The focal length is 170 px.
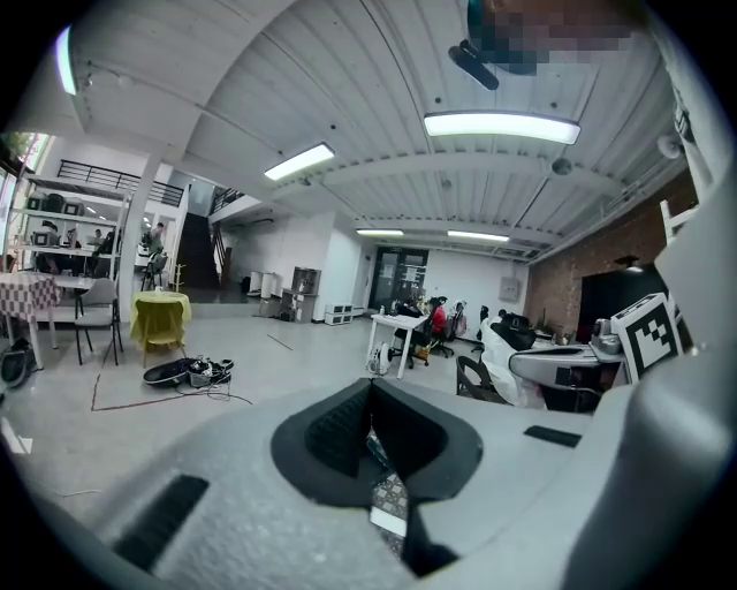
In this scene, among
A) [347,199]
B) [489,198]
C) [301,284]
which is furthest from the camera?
[301,284]

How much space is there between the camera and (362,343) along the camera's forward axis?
3.265 m

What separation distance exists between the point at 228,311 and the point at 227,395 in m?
2.608

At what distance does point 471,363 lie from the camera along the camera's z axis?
1480mm

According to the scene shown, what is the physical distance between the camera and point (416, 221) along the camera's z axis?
12.412 feet

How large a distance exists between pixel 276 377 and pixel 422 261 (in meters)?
4.802

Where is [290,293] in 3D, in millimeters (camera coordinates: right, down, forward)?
(-1884, -19, 3980)

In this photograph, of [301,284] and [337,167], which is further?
[301,284]

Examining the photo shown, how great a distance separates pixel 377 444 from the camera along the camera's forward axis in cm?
42.5

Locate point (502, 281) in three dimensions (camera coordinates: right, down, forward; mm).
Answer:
(3729, -345, 4155)

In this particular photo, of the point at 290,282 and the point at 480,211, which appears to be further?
the point at 290,282

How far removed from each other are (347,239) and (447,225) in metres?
2.547

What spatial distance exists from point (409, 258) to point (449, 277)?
4.489 feet

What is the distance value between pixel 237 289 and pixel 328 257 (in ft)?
10.602

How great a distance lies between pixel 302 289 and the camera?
13.525ft

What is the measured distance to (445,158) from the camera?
165.2 centimetres

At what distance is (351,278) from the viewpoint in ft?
16.595

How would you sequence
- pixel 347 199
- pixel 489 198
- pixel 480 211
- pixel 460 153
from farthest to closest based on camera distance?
pixel 347 199 > pixel 480 211 > pixel 489 198 > pixel 460 153

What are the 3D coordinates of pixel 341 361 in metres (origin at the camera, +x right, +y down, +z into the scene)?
(-0.398, 0.973, 2.404)

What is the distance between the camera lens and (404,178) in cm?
234.9

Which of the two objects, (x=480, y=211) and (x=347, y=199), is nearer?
(x=480, y=211)

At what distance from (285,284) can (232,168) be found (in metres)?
3.112

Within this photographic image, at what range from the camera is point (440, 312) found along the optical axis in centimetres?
336.2
